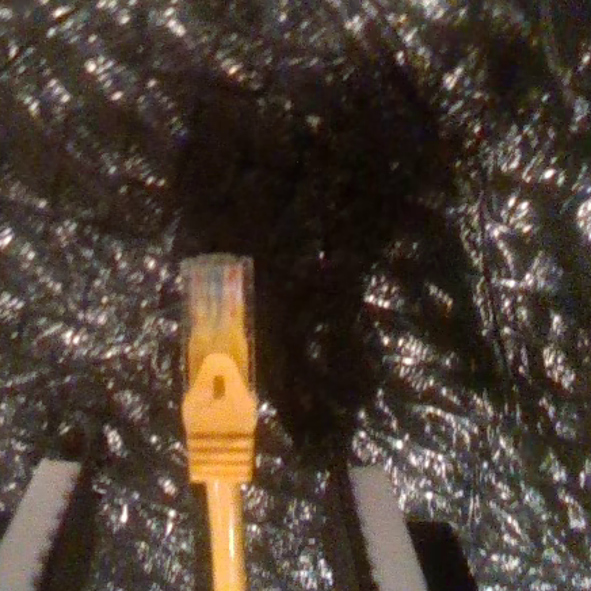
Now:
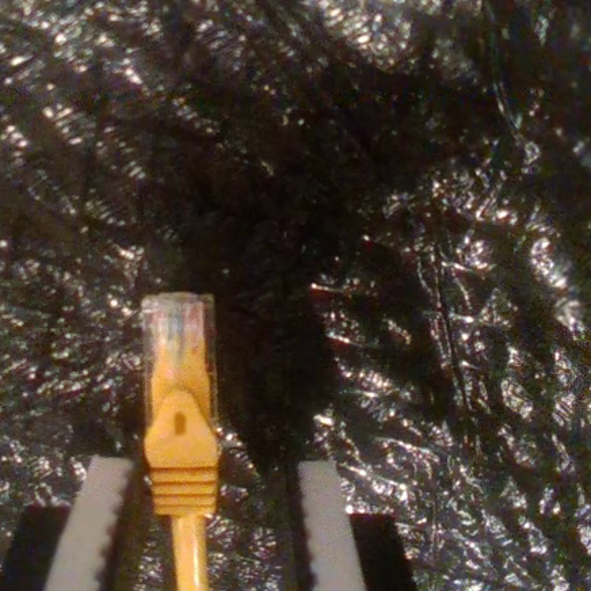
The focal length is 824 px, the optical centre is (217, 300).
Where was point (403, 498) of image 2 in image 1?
[440, 469]
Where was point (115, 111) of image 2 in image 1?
[158, 64]
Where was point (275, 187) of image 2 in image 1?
[319, 145]
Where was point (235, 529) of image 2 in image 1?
[269, 500]
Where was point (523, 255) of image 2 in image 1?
[569, 217]
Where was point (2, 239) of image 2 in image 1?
[41, 198]
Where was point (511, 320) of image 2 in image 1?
[555, 285]
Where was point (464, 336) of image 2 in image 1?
[506, 302]
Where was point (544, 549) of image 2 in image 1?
[583, 523]
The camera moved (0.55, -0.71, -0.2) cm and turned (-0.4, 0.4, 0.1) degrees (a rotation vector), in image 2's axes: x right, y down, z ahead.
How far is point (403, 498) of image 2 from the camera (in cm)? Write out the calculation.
Match in image 1: (440, 469)
Lens distortion: small
Corrected for the turn = (440, 469) rotated by (0.4, -0.4, -0.1) degrees = (434, 462)
Parallax in y = 462 - 498 = -36 px
Pixels from centre = 462 - 300 = 162 px
Depth = (focal length × move down - pixels from centre × move ahead) / parallax = (824 × (-0.71) - 162 × (-0.2)) / (-36) = (-585.04 - (-32.4)) / (-36) = -552.64 / (-36) = 15.4 cm
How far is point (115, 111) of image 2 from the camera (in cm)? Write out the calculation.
Match in image 1: (158, 64)
Lens distortion: small
Corrected for the turn = (158, 64) rotated by (0.4, -0.4, -0.1) degrees = (152, 58)
Parallax in y = 58 - 111 = -53 px
Pixels from centre = 58 - 300 = -242 px
Depth = (focal length × move down - pixels from centre × move ahead) / parallax = (824 × (-0.71) - (-242) × (-0.2)) / (-53) = (-585.04 - 48.4) / (-53) = -633.44 / (-53) = 12.0 cm
